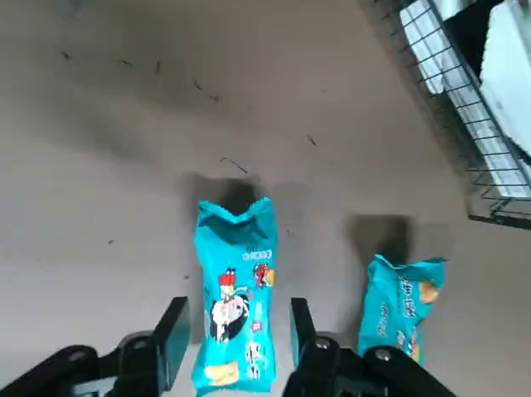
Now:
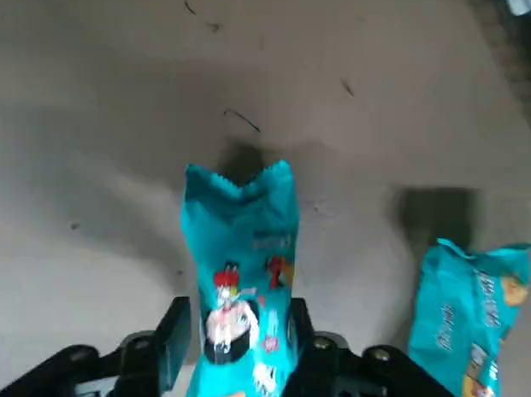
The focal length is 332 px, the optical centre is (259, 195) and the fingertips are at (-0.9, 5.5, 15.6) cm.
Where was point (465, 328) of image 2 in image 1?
[393, 319]
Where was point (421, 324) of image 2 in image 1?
[367, 317]
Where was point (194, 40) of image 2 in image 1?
[201, 108]
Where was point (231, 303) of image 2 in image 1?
[229, 296]
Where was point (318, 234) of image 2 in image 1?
[290, 249]
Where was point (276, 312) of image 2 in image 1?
[261, 304]
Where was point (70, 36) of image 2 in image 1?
[112, 106]
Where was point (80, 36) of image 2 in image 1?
[120, 106]
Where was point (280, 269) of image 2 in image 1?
[263, 273]
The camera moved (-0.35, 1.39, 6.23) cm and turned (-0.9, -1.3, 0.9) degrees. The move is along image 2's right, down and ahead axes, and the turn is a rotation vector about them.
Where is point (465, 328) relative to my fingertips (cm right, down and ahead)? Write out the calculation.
Same point in image 1: (393, 319)
Lens distortion: small
Without the rotation = (393, 319) rotated by (0.9, 1.3, -0.9) degrees = (403, 312)
Parallax in x = 403 − 465 = -62 px
Pixels from centre = 403 − 259 = 144 px
Depth = (focal length × move right − pixels from centre × move ahead) ÷ parallax = (332 × (-0.35) − 144 × 6.23) ÷ (-62) = (-116.2 − 897.12) ÷ (-62) = -1013.32 ÷ (-62) = 16.3 cm
Right of the camera = (x − centre x) × depth ÷ focal length = (465 − 259) × 16.3 ÷ 332 = 10.1 cm
Down from the camera = (y − centre y) × depth ÷ focal length = (328 − 195) × 16.3 ÷ 332 = 6.5 cm
Offset = (right, down, depth) − fingertips = (10.1, 6.5, 16.3) − (-0.9, 5.5, 15.6) = (11.0, 1.0, 0.7) cm
Between the fingers? no
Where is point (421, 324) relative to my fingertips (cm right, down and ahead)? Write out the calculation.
Same point in image 1: (367, 317)
Lens distortion: small
Without the rotation = (367, 317) rotated by (0.9, 1.3, -0.9) degrees = (377, 310)
Parallax in x = 377 − 421 = -44 px
Pixels from centre = 377 − 259 = 118 px
Depth = (focal length × move right − pixels from centre × move ahead) ÷ parallax = (332 × (-0.35) − 118 × 6.23) ÷ (-44) = (-116.2 − 735.14) ÷ (-44) = -851.34 ÷ (-44) = 19.3 cm
Right of the camera = (x − centre x) × depth ÷ focal length = (421 − 259) × 19.3 ÷ 332 = 9.4 cm
Down from the camera = (y − centre y) × depth ÷ focal length = (324 − 195) × 19.3 ÷ 332 = 7.5 cm
Offset = (right, down, depth) − fingertips = (9.4, 7.5, 19.3) − (-0.9, 5.5, 15.6) = (10.3, 2.0, 3.7) cm
Between the fingers? no
